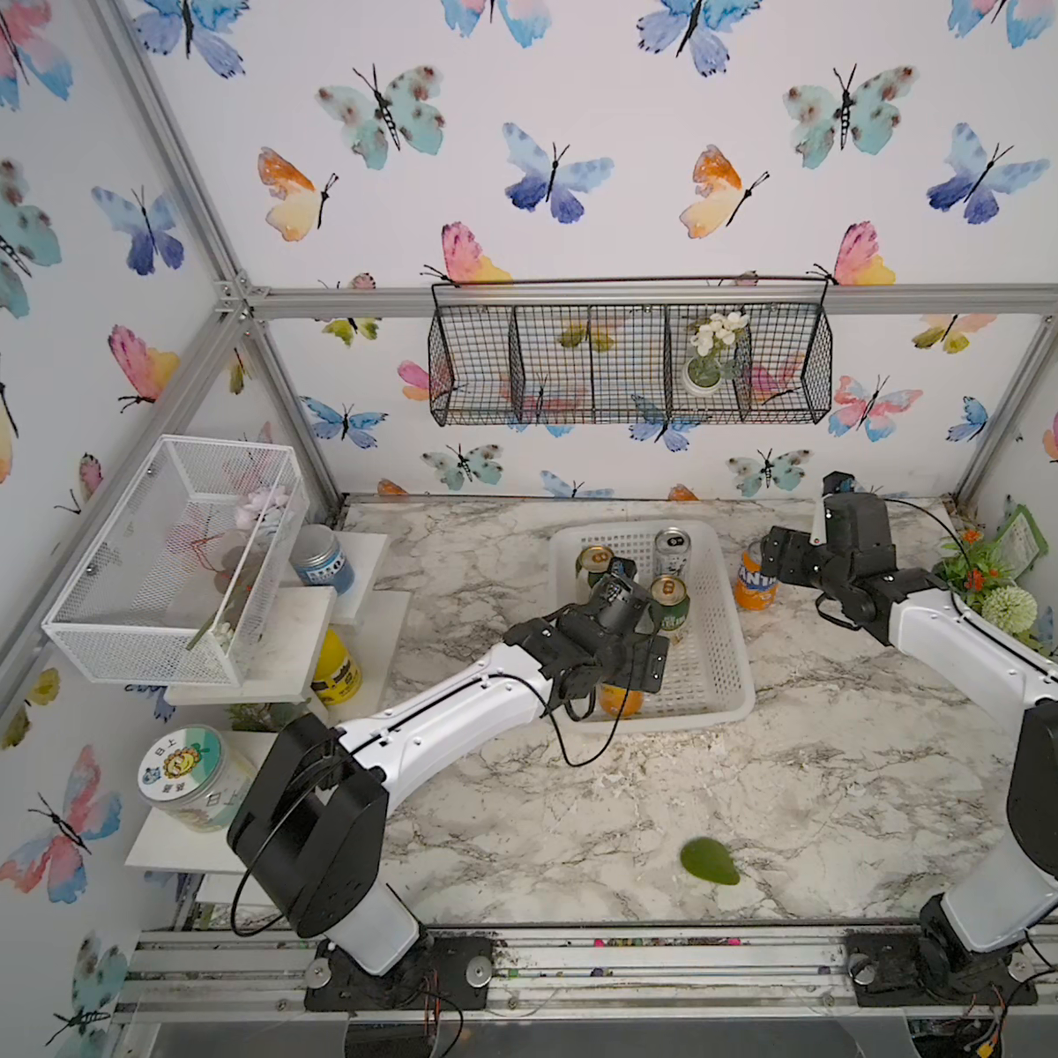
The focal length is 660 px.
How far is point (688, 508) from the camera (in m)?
1.232
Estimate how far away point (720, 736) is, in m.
0.941
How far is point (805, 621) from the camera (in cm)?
106.7
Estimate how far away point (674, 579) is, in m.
0.973
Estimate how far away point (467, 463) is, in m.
1.210
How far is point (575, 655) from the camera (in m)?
0.607
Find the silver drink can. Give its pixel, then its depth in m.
(672, 545), 0.975 m
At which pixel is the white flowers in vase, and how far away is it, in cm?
(715, 339), 90.5 cm
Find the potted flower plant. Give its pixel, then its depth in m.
(966, 567), 0.926 m
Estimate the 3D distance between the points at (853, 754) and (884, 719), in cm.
7.7
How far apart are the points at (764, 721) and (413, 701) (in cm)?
58.8
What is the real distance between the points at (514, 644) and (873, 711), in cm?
61.0
